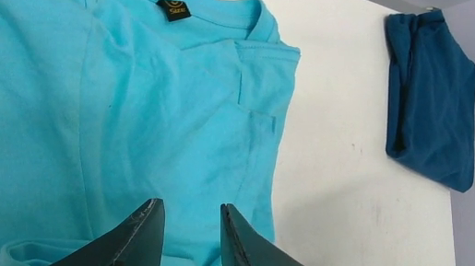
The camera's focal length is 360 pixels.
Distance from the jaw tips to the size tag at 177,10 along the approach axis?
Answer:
14.9 cm
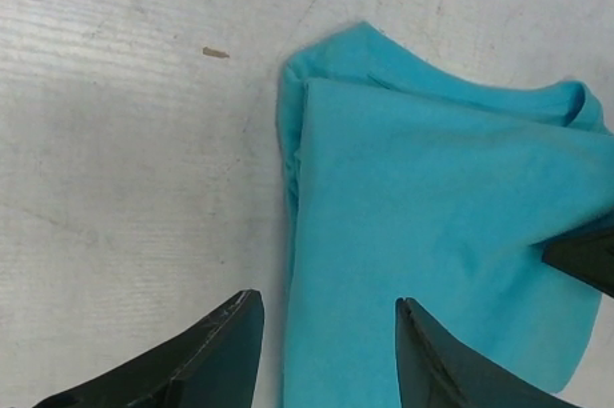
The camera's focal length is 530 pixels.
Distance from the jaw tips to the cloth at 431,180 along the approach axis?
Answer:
13.4 cm
